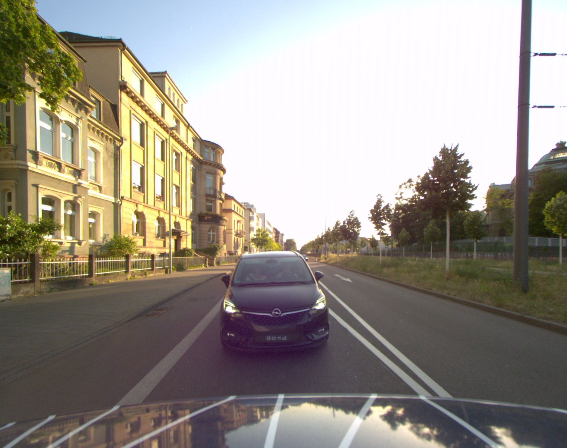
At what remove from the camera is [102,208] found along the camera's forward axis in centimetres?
1801

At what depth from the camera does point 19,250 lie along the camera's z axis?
8.68m

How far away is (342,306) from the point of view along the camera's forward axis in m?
8.21

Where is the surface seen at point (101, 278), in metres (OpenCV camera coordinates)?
(-8.56, 2.60, 12.62)

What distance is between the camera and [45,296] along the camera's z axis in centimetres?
929

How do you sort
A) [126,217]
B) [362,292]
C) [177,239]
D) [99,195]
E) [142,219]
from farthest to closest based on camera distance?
1. [177,239]
2. [142,219]
3. [126,217]
4. [99,195]
5. [362,292]

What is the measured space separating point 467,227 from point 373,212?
1741 centimetres

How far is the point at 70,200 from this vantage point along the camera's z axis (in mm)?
13867

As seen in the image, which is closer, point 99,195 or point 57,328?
point 57,328

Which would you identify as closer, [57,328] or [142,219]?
[57,328]

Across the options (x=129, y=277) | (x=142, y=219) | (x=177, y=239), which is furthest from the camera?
(x=177, y=239)

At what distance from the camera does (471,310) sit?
22.5 ft

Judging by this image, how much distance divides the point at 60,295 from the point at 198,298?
4.81m

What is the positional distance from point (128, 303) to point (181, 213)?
2282 cm

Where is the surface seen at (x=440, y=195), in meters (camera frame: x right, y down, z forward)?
(6.95, -1.21, 12.41)

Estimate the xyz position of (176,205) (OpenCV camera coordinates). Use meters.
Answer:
(-11.65, -1.84, 30.31)

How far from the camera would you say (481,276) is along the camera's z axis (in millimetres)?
10991

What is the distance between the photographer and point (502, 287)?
8739mm

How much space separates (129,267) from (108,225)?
5.87 metres

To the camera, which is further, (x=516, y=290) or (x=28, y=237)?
(x=28, y=237)

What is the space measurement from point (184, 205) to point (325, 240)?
93.4ft

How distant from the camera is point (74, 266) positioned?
11950 millimetres

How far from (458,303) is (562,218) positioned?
69.2 feet
